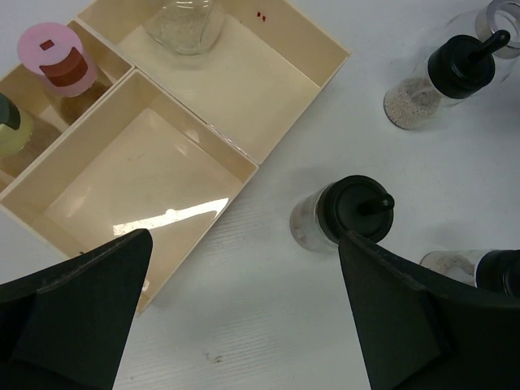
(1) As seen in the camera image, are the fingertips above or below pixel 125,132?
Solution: below
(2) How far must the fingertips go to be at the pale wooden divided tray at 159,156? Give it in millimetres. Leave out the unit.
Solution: 233
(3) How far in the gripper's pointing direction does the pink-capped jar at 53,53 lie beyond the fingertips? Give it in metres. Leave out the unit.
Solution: 0.158
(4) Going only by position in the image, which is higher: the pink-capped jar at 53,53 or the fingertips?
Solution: the pink-capped jar at 53,53
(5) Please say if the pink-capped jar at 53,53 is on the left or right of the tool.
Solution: left
